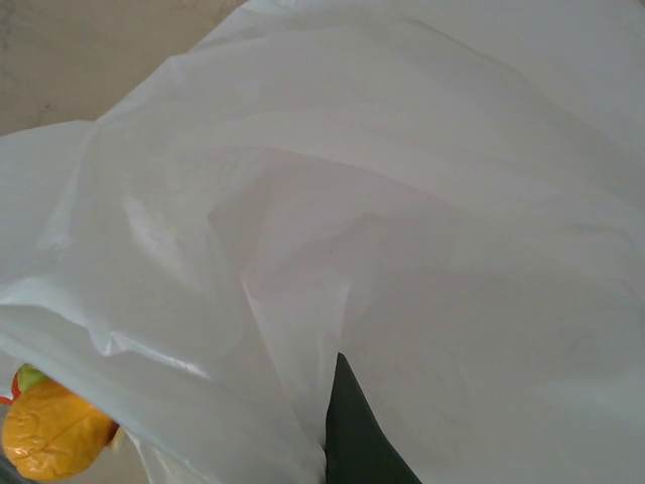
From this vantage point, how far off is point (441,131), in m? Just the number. 0.241
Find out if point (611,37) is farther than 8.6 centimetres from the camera Yep
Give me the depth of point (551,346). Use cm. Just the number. 22.0
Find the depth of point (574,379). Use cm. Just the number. 21.3
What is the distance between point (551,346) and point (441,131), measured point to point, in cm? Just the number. 13.9
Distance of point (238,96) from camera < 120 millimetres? Nope
